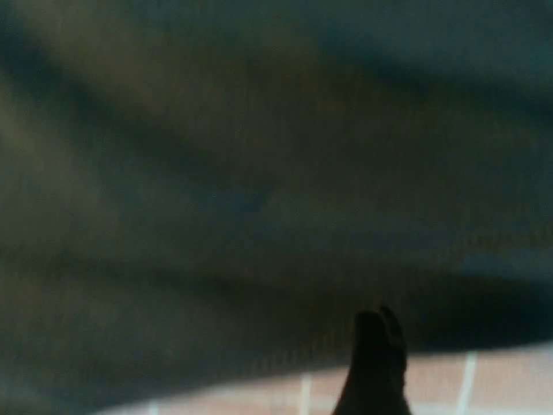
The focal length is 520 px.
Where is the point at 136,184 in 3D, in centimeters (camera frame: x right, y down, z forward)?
(-3.5, -0.6, 13.2)

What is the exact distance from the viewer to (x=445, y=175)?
12.1 centimetres

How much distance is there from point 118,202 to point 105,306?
0.029m

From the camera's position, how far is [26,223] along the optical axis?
137 mm

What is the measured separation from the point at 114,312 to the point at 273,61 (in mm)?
77

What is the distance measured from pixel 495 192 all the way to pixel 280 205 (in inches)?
2.00

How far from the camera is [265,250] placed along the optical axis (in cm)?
13.2

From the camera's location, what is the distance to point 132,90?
12.5 cm

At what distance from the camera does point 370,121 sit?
4.72 inches

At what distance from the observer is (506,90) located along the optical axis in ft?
0.373

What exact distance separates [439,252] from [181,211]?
0.212 feet

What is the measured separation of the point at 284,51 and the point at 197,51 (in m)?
0.020

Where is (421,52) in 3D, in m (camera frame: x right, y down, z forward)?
(0.032, -0.034, 0.114)

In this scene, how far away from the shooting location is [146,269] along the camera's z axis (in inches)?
5.39

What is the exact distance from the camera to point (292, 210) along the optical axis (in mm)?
128

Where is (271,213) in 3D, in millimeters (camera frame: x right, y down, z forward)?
(-1, 2, 129)

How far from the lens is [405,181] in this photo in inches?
4.82

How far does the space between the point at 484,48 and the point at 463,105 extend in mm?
13
